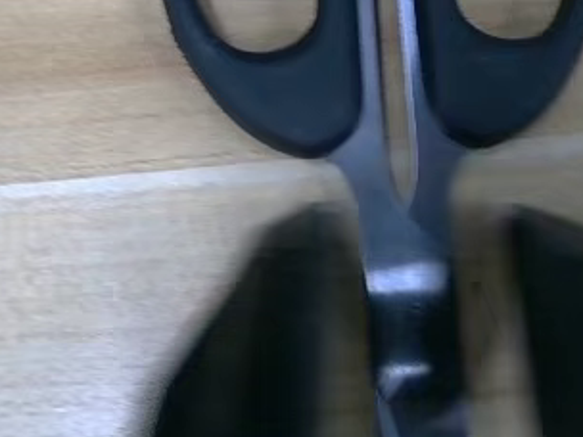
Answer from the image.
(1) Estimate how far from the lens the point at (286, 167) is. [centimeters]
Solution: 11.1
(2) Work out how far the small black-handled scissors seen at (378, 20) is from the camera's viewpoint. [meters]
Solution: 0.110
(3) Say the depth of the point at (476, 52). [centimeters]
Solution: 10.6
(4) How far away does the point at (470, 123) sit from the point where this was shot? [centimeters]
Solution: 10.3
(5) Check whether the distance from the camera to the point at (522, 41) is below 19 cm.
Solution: yes
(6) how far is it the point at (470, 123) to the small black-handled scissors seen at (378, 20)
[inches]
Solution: 0.8
